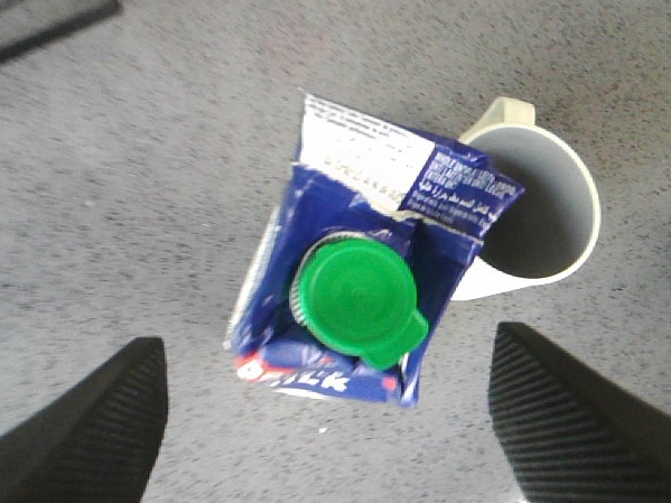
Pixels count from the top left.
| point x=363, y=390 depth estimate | 16.5 cm |
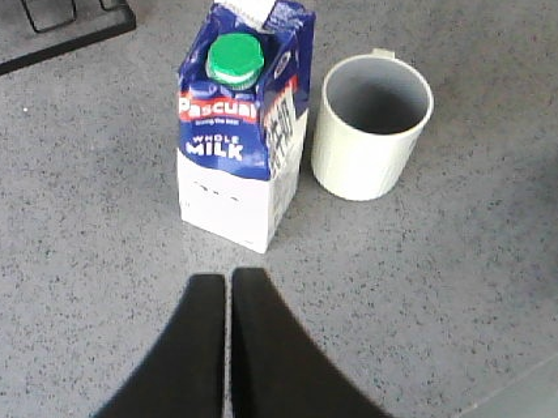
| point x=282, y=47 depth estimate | 36.4 cm |
